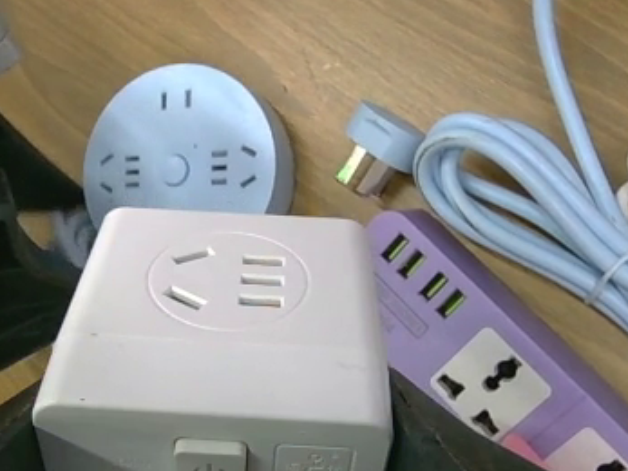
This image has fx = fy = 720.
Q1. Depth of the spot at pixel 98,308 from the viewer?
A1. 0.127 m

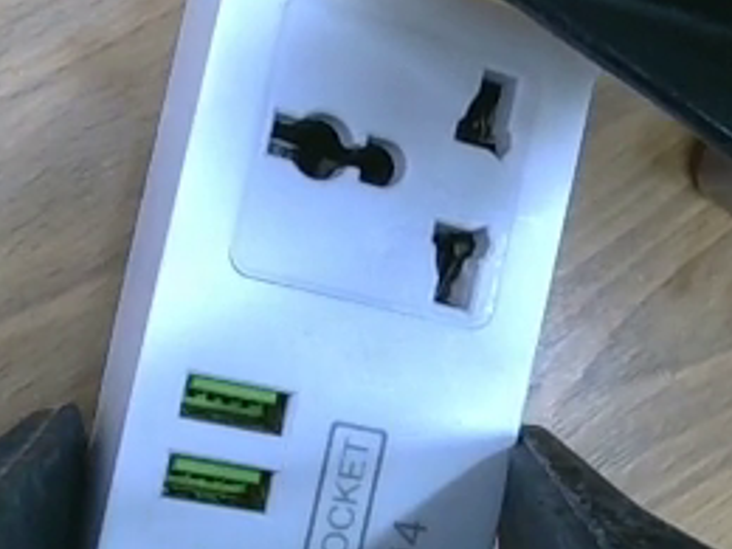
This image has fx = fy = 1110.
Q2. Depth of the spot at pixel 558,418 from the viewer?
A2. 0.175 m

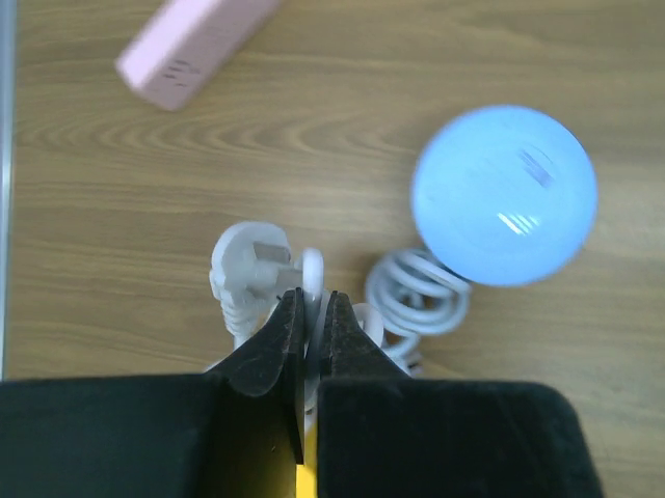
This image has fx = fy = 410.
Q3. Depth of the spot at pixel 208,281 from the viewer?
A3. 0.310 m

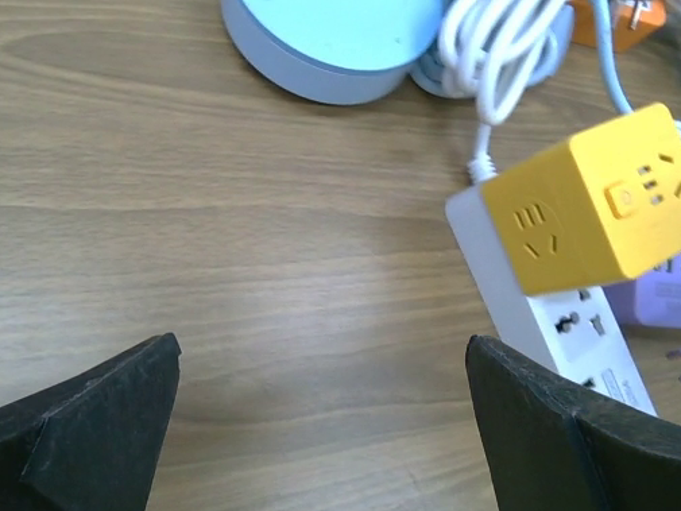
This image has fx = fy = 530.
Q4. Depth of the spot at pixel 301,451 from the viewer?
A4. 0.222 m

